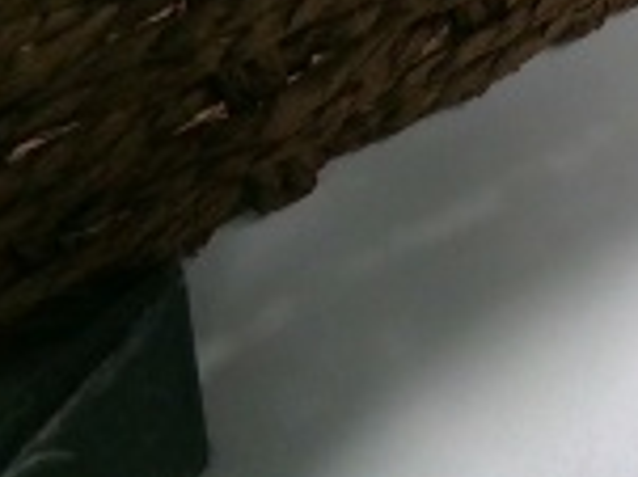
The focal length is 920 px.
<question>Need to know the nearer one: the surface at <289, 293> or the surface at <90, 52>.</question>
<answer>The surface at <90, 52></answer>
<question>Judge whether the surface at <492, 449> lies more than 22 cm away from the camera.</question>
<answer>No</answer>
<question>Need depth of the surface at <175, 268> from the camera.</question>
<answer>About 9.9 cm</answer>
